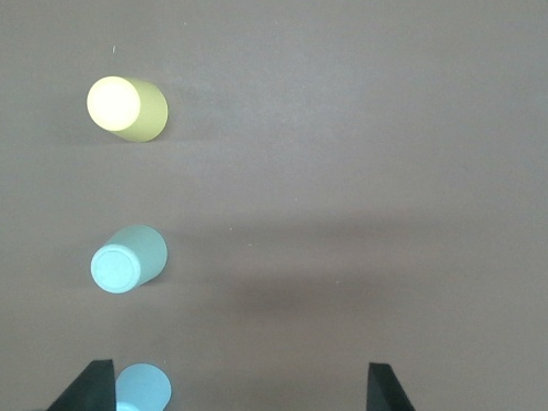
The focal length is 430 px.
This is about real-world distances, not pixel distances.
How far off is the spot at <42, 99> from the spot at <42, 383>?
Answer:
Approximately 382 mm
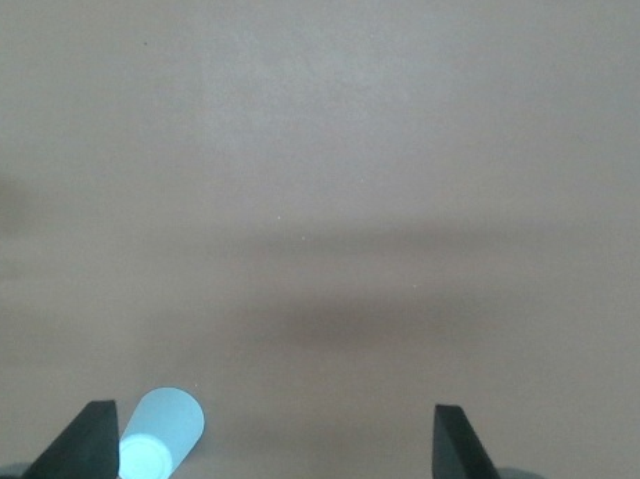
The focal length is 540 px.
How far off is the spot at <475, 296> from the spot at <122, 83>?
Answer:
Approximately 416 mm
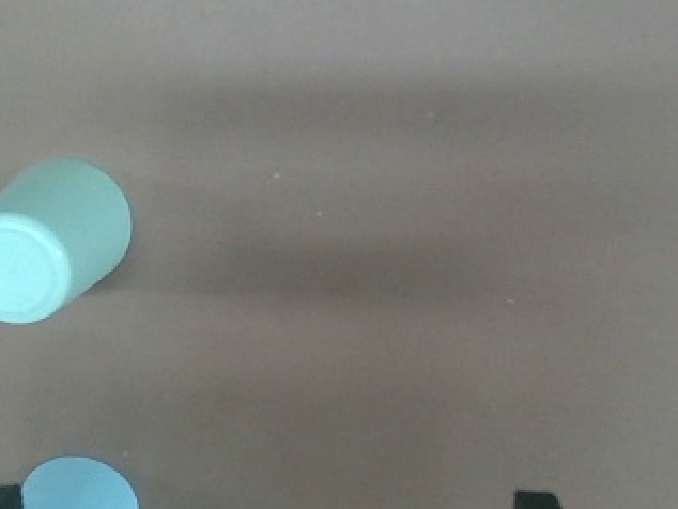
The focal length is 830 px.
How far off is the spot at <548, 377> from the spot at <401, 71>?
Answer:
Approximately 205 mm
